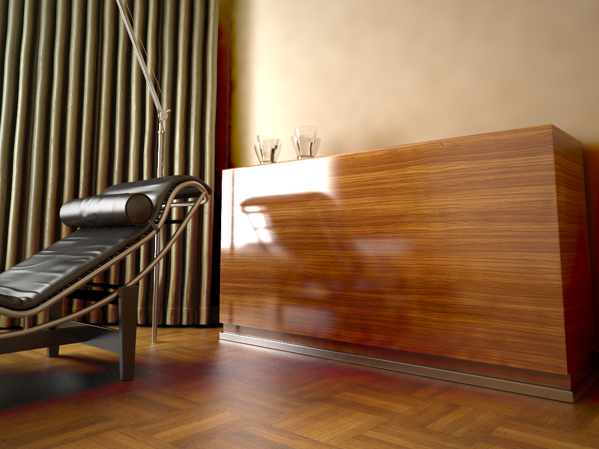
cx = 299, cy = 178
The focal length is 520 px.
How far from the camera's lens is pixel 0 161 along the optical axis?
3.11 meters

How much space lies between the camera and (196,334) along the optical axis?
112 inches

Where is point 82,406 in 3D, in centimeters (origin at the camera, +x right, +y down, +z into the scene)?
(-67, 71, 160)

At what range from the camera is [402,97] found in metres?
2.63

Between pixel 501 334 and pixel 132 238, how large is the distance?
1.39 m

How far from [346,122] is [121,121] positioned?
1.44 meters

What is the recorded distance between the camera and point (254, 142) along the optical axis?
3.31 meters

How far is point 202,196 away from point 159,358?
2.41 feet

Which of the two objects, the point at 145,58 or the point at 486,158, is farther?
the point at 145,58

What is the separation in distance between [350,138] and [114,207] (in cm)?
131

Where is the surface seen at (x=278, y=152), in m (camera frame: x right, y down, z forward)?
(-0.11, -0.14, 2.80)

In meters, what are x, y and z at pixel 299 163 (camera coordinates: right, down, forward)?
(0.00, -0.07, 2.45)

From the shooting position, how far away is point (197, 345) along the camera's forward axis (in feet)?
8.33

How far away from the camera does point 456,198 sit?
1.93 meters

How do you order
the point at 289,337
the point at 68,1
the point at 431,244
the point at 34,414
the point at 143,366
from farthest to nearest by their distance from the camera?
the point at 68,1
the point at 289,337
the point at 143,366
the point at 431,244
the point at 34,414

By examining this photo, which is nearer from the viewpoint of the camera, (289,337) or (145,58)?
(289,337)

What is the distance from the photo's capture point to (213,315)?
332 centimetres

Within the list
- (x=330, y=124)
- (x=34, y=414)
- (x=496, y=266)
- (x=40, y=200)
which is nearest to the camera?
(x=34, y=414)

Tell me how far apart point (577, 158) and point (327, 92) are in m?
1.40

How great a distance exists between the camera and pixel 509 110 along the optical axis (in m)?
2.27

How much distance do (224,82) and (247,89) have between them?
0.23 metres

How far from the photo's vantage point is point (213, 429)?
1400mm

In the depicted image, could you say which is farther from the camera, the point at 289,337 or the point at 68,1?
the point at 68,1
